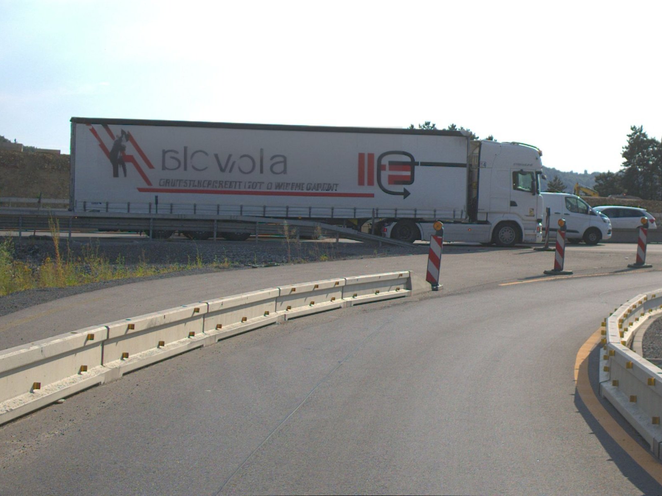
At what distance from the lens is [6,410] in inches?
397

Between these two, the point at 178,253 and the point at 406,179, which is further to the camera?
the point at 406,179

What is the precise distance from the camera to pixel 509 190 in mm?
49926

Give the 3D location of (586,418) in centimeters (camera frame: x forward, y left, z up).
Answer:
(1189, -215, -142)

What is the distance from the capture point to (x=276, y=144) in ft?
158

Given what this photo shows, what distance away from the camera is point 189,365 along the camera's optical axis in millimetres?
14774

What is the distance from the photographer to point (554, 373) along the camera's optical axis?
15.5 m

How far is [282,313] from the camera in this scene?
2015 centimetres

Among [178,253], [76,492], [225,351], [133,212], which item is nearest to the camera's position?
[76,492]

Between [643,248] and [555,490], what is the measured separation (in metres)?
43.5

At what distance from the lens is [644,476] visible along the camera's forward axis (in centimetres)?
895

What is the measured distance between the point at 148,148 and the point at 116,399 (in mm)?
35929

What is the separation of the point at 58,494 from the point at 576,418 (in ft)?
17.6

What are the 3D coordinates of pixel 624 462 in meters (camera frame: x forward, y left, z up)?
(9.53, -1.98, -1.44)

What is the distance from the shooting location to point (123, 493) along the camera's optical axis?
7.91m

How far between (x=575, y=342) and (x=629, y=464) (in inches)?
433

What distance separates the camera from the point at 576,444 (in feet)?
34.0

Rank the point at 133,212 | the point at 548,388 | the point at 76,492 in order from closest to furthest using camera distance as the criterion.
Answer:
the point at 76,492 < the point at 548,388 < the point at 133,212

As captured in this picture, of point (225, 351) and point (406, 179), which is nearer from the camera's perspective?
point (225, 351)

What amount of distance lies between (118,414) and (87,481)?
9.31ft

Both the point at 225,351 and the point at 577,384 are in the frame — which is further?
the point at 225,351

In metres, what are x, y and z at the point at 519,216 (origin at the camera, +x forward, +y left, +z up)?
(50.00, -6.66, 1.10)

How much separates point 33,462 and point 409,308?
1651 cm
